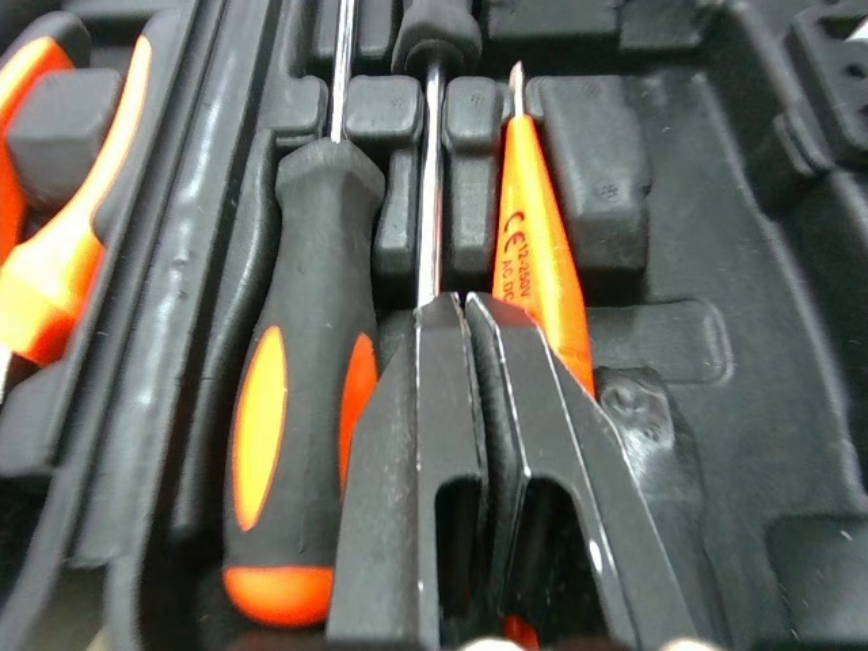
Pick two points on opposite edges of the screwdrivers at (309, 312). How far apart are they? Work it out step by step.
Actual size ~ 2.1 cm
Edge pixels: (264, 304), (374, 324)
Size in pixels = sqrt((374 - 264)**2 + (324 - 304)**2) = 112 px
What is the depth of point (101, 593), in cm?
8.2
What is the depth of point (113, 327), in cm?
9.5
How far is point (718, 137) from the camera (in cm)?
14.0
